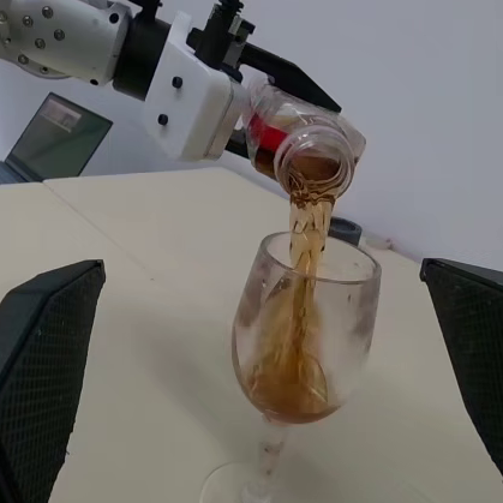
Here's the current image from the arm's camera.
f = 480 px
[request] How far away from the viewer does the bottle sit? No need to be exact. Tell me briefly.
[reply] The bottle lies at roughly 22 centimetres from the camera.
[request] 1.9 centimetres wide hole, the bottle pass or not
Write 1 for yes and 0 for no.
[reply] 0
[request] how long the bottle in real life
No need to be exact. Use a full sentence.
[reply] From one end to the other, the bottle is roughly 6 centimetres.
